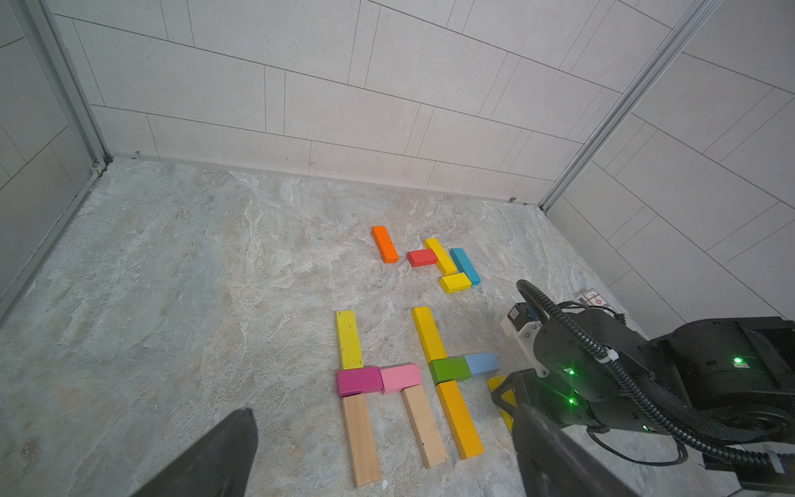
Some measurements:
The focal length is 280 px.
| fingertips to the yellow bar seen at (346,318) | 33.7 centimeters |
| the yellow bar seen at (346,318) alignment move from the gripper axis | 6.1 centimeters left, then 17.8 centimeters down |
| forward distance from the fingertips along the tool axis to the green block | 24.3 centimeters |
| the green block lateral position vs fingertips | 9.9 centimeters right |
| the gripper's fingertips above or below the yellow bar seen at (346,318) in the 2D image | below |
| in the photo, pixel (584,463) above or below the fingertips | below |
